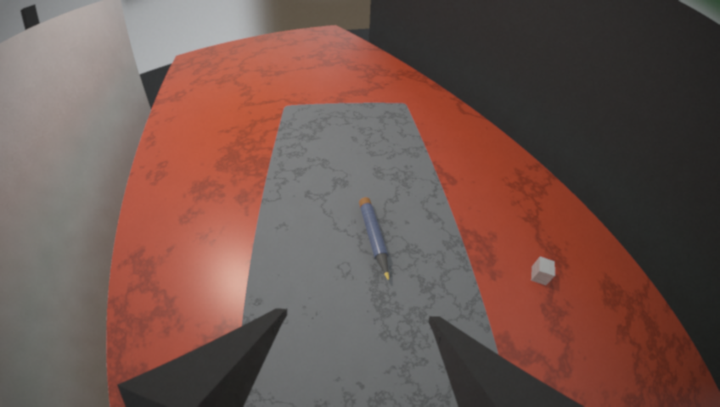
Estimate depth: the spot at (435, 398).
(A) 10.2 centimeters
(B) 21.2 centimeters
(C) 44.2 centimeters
B
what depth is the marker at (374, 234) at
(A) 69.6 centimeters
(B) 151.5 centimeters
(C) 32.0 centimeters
C
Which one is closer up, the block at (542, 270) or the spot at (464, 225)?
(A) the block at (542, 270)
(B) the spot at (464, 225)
A
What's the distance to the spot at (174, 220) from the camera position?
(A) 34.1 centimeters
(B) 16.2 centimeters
A
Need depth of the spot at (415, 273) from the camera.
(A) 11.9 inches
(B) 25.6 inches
A
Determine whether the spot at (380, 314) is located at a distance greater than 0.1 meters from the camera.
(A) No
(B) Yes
B
